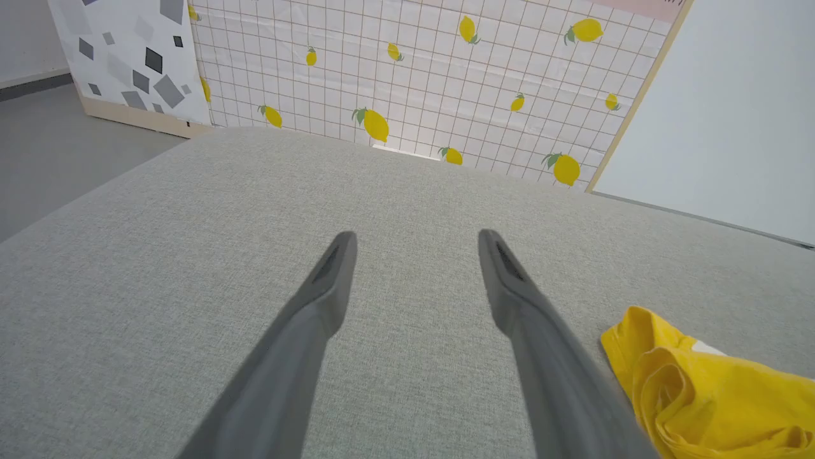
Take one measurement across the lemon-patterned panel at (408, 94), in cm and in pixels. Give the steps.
Real size ≈ 125.8 cm
Edges: (210, 94), (637, 94)
Size in the image = 637 − 210 = 427 px
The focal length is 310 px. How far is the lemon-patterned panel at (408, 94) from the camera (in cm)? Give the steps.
Depth = focal length × real size ÷ size in the image = 310 × 125.8 ÷ 427 = 91.3 cm
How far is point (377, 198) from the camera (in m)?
0.332
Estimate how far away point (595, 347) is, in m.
0.220
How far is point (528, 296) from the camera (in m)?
0.076
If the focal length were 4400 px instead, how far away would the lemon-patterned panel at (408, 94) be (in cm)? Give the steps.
Depth = focal length × real size ÷ size in the image = 4400 × 125.8 ÷ 427 = 1296.3 cm
